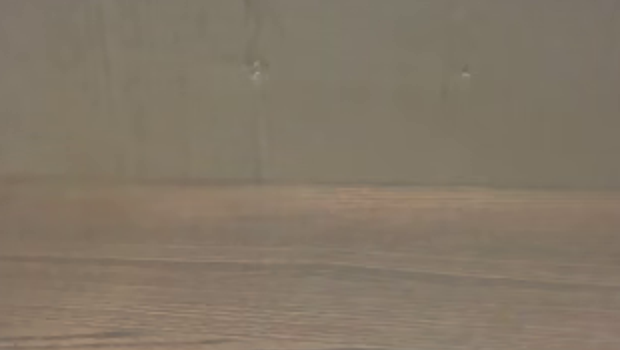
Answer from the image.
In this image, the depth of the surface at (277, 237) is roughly 0.543 m.
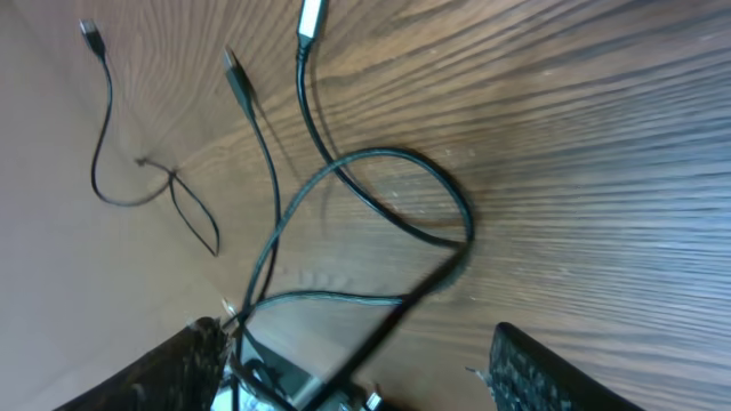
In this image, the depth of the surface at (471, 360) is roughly 0.268 m.
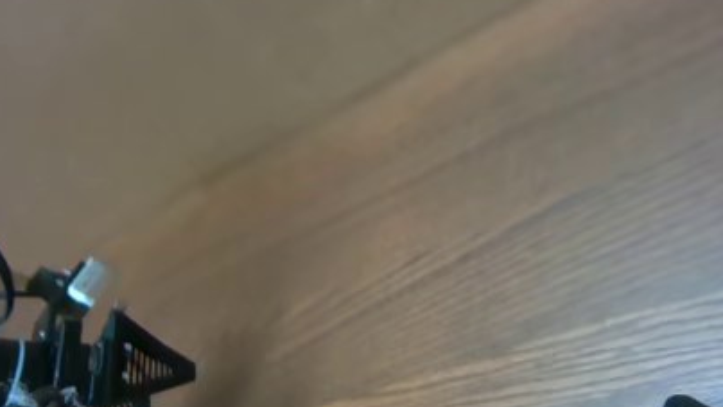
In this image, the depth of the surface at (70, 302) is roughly 0.463 m.
